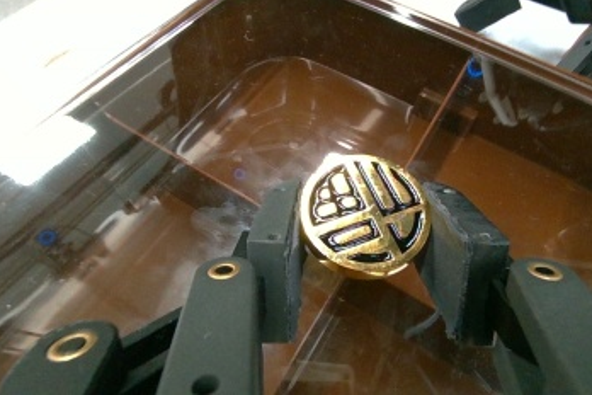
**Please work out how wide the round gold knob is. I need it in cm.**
3.1 centimetres

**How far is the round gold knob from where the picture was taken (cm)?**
9.3 centimetres

